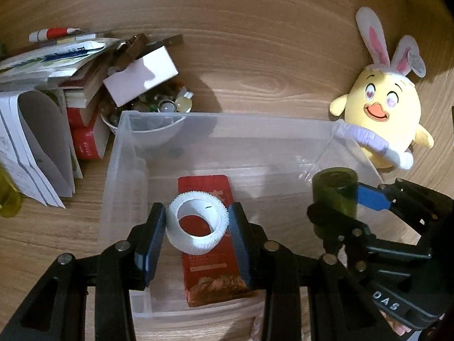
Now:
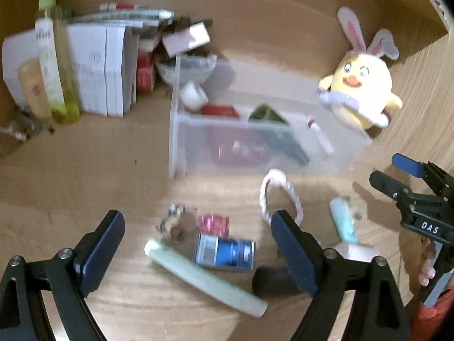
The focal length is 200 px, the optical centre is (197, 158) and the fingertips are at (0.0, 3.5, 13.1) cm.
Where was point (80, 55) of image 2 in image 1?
out of view
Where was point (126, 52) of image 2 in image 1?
[35, 127]
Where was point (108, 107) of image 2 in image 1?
[43, 195]
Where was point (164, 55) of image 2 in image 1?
[111, 104]
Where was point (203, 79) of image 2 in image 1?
[169, 135]
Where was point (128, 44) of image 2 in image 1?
[40, 111]
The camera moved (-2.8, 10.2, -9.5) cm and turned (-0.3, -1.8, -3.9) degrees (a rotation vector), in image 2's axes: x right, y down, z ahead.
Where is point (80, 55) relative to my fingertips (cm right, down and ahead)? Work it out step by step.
In image 1: out of view, so can't triangulate
Estimated depth: about 20.3 cm
Right of the camera: about -15.5 cm
Down from the camera: about -13.5 cm
Offset = (right, down, depth) - fingertips = (-15.5, -13.5, 20.3) - (0.0, 3.5, 13.1) = (-15.5, -17.0, 7.2) cm
Would the fingertips close on that exact spot? no
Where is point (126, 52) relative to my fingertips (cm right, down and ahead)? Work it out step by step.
In image 1: (35, 127)
Lens distortion: too large to triangulate
Estimated depth: about 21.8 cm
Right of the camera: about -9.2 cm
Down from the camera: about -13.5 cm
Offset = (right, down, depth) - fingertips = (-9.2, -13.5, 21.8) - (0.0, 3.5, 13.1) = (-9.2, -17.0, 8.7) cm
Would the fingertips close on that exact spot? no
